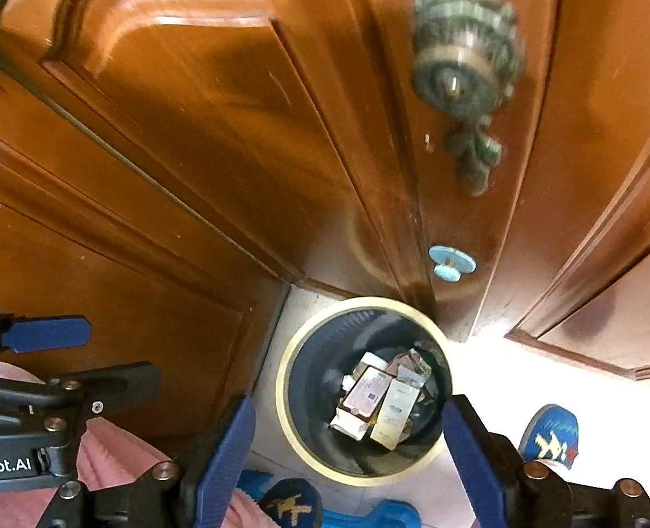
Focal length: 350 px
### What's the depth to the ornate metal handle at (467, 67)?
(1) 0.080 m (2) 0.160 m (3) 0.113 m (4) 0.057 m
(1)

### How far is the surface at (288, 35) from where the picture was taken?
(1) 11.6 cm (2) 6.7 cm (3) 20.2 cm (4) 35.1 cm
(1)

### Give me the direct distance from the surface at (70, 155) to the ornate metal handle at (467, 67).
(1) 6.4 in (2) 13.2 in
(2)

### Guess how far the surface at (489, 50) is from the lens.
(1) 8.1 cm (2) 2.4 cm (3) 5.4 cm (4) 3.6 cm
(1)

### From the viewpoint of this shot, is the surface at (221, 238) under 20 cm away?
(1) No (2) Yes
(1)

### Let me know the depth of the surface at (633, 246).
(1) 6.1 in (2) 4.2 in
(1)

